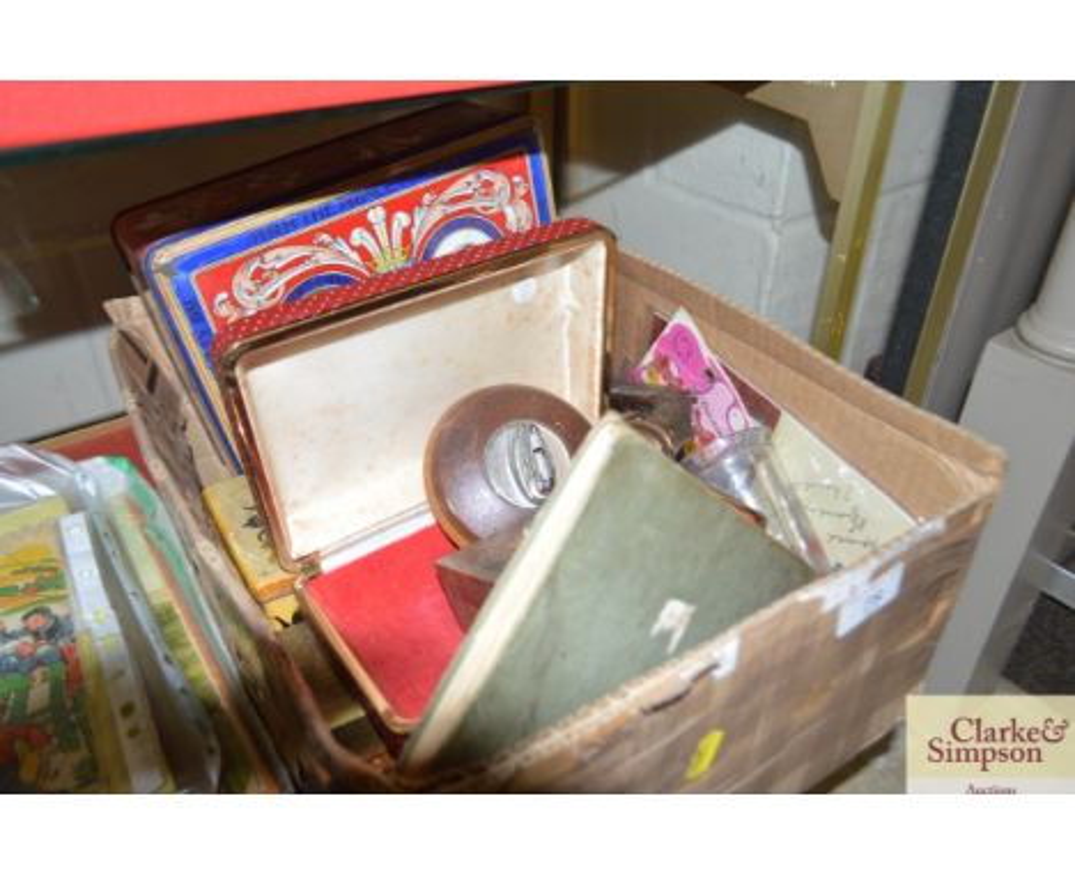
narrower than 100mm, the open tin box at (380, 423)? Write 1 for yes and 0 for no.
0
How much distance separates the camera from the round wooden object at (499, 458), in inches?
30.2
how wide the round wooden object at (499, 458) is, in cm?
10.1
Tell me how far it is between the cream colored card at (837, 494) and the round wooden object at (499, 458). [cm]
19.6
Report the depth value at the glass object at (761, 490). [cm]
76.2
